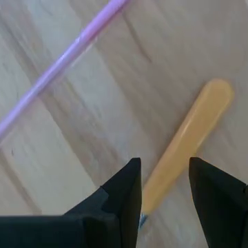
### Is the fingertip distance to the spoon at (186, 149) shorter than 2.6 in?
yep

